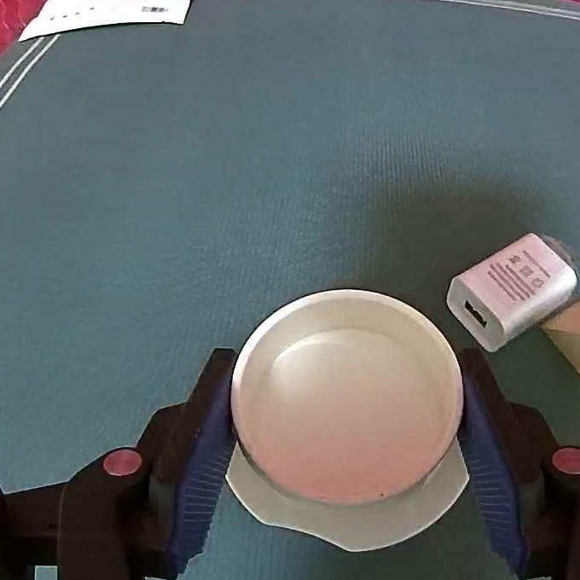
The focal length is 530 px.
Question: I need the actual distance from the white dish seen at (345, 399) to the white charger seen at (516, 287), not the on-screen one. Reply in plain English.
Answer: Best guess: 4.0 inches.

Question: the white charger how wide
Reply in plain English.
Answer: Something like 1.2 inches.

Question: In terms of distance to the camera, which is greater: the white charger or the white dish seen at (345, 399)? Reply in plain English.
Answer: Looks like the white charger.

